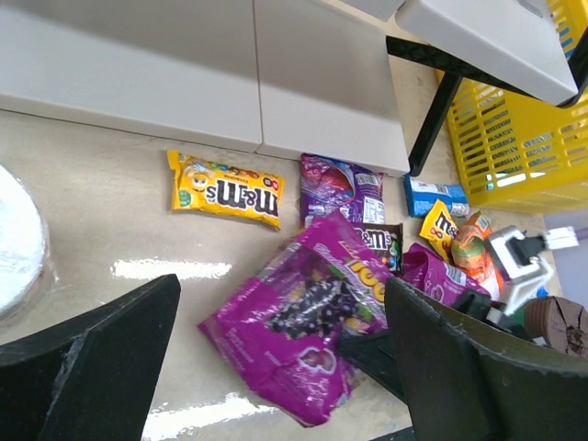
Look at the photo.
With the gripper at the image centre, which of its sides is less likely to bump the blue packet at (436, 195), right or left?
Left.

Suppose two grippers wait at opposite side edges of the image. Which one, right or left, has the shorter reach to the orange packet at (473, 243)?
Right.

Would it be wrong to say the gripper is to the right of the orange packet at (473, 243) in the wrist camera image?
Yes.

